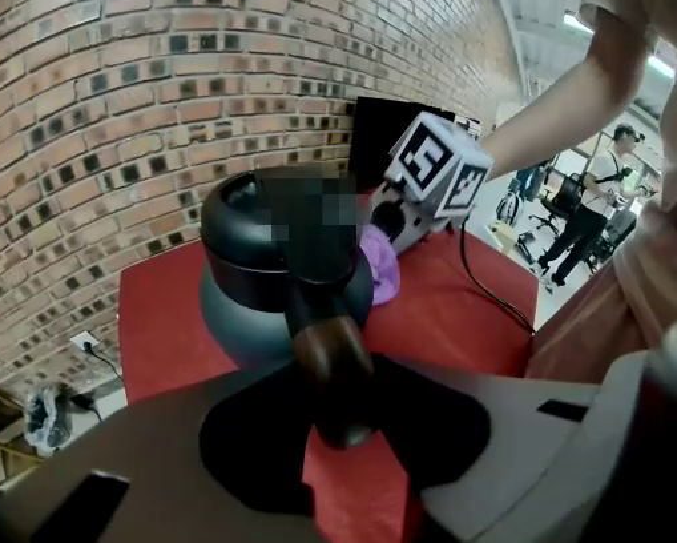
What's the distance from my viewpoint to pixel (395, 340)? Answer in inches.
11 in
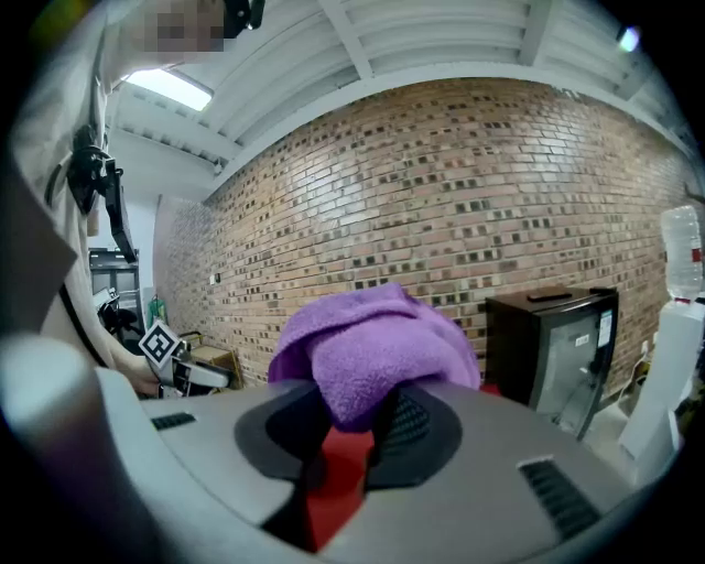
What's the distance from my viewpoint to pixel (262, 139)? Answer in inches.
47 in
